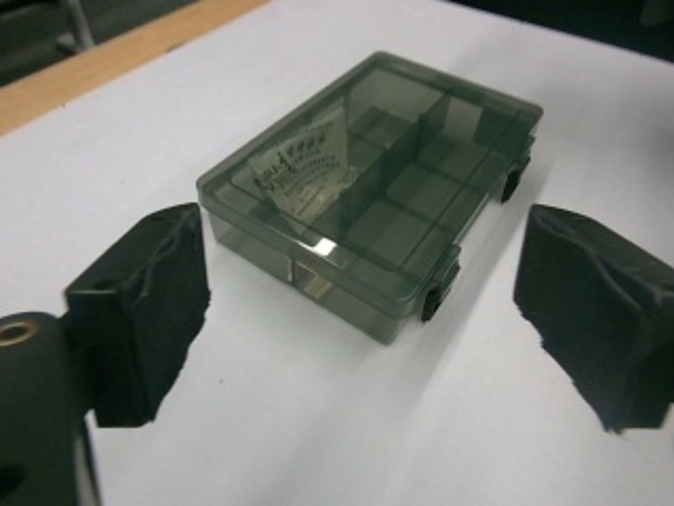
**Would the surface at x=481, y=431 be farther from the viewpoint than the surface at x=213, y=146? (yes/no)**
No

**am i right that the surface at x=521, y=374 is further from camera than the surface at x=38, y=95
(yes/no)**
No

**distance from camera to the surface at x=464, y=397? I need it in meters.**
0.224 metres from the camera.

